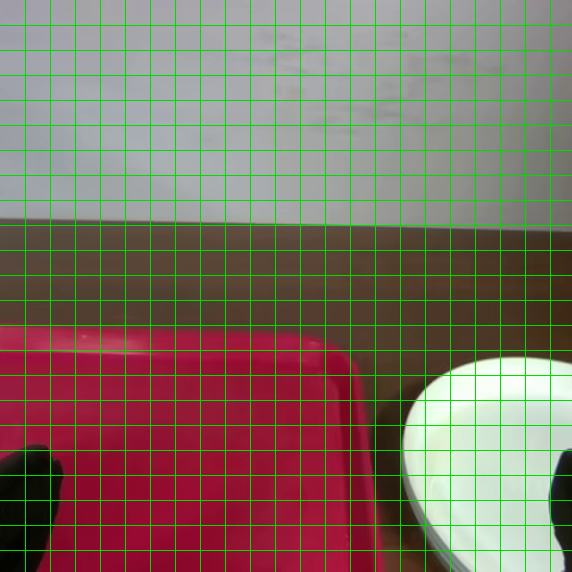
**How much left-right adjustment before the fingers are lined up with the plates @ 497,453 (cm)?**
right by 11.6

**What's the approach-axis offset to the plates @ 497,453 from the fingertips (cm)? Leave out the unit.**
16.6

